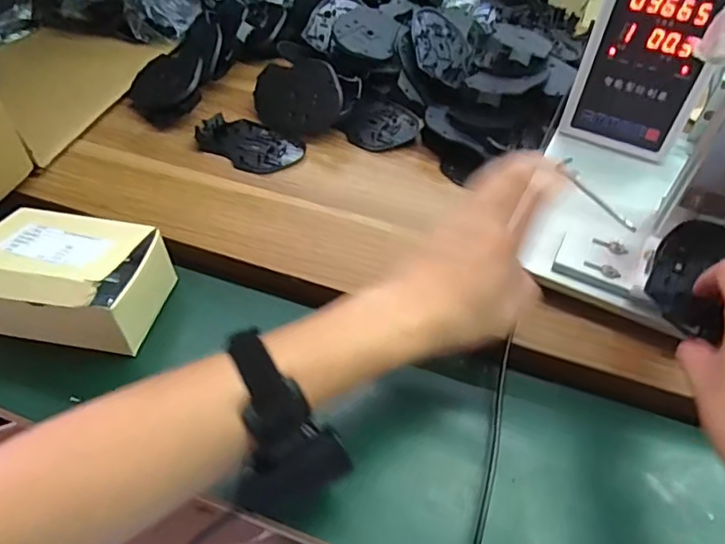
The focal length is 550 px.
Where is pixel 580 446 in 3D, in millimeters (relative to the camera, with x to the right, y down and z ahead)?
(188, 150, 477)

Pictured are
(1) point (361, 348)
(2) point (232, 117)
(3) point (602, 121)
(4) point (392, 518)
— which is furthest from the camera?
(2) point (232, 117)

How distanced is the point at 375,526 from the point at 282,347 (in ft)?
0.465

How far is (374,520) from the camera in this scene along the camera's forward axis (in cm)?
36.7

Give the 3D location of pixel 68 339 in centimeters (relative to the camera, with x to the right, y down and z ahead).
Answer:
(-25.9, 6.0, 48.4)

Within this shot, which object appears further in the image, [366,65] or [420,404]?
[366,65]

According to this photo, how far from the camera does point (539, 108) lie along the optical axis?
0.581 meters

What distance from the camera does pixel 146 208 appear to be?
1.702 ft

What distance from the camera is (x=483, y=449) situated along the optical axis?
1.331ft

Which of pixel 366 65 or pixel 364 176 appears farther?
pixel 366 65

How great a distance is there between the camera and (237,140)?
23.03 inches

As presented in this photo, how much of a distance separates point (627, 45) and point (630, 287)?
22.6 cm

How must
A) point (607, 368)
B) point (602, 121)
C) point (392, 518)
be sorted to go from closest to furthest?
point (392, 518), point (607, 368), point (602, 121)

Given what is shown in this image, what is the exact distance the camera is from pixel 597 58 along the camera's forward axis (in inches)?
20.20

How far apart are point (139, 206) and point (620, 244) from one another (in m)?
0.431

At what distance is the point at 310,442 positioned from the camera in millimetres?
340

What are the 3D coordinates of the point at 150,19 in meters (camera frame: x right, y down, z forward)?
(-0.257, -0.306, 0.665)

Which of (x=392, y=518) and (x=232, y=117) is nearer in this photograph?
(x=392, y=518)

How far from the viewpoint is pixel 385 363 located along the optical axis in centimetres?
33.5

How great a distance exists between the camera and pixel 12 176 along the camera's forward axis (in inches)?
19.65

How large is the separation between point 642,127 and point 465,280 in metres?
0.300

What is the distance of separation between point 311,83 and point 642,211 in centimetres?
35.1

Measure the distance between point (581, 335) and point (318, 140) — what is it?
331mm
